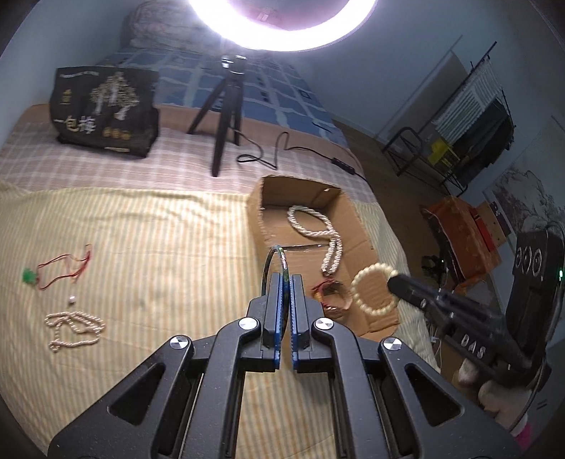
**Camera-to-spot at pixel (148, 211) range in inches?**
10.4 inches.

**nearer the camera? the spot at pixel (352, 97) or the spot at pixel (327, 119)**
The spot at pixel (327, 119).

**Is it the case that the spot at pixel (422, 182) lies farther from the camera than the spot at pixel (416, 321)? Return a boolean.**
True

